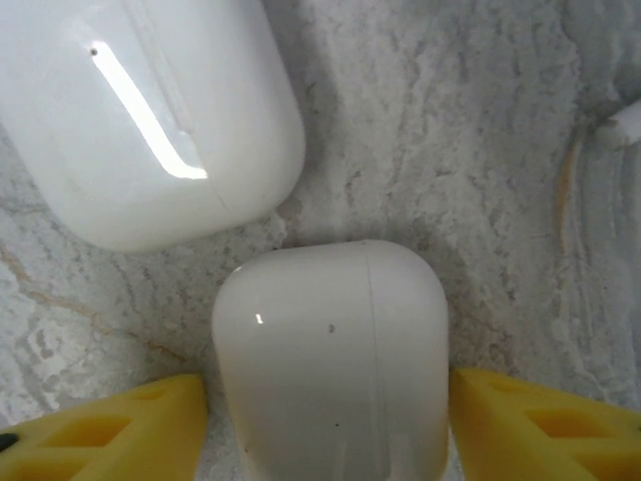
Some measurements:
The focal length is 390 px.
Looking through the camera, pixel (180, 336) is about 8.9 cm away.
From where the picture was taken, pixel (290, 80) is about 7.2 cm away.
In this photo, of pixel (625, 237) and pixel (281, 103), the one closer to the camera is pixel (281, 103).
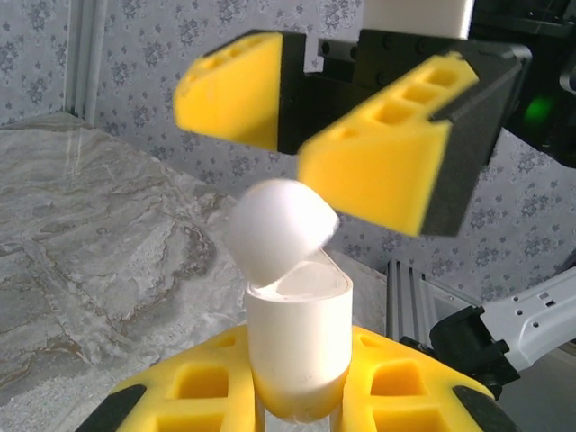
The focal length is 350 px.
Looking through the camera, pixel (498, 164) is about 61.3 cm away.
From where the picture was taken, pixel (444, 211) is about 11.0 cm away.
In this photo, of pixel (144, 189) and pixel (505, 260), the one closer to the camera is pixel (144, 189).
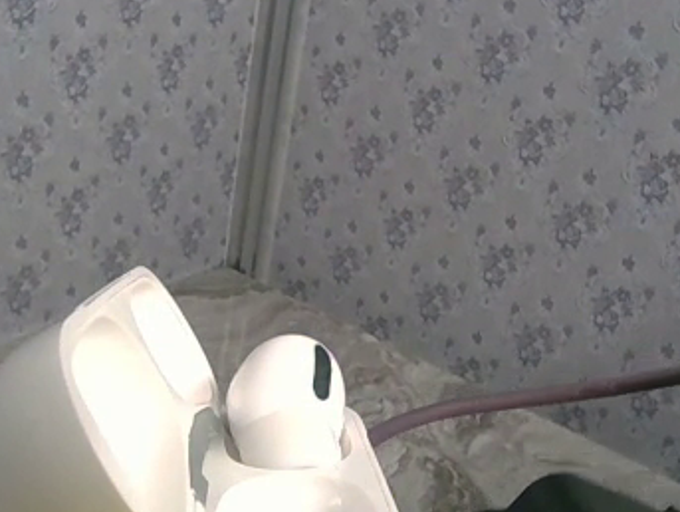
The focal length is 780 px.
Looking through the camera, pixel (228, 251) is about 95.5 cm away.
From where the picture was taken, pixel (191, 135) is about 83.1 cm away.
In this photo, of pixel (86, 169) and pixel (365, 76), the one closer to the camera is pixel (86, 169).
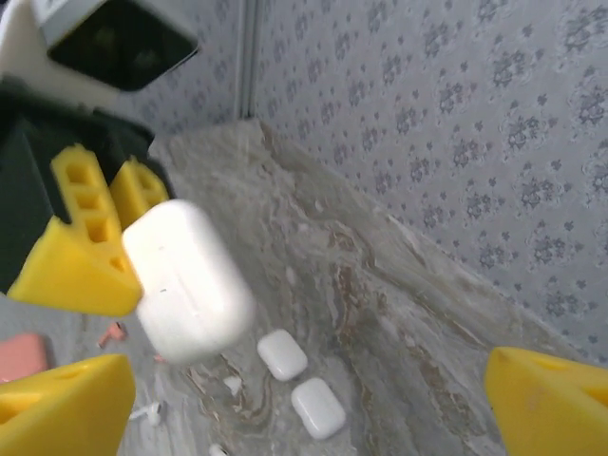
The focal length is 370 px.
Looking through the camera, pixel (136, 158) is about 17.0 cm away.
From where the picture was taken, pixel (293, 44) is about 76.3 cm away.
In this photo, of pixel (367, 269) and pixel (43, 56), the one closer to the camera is pixel (43, 56).
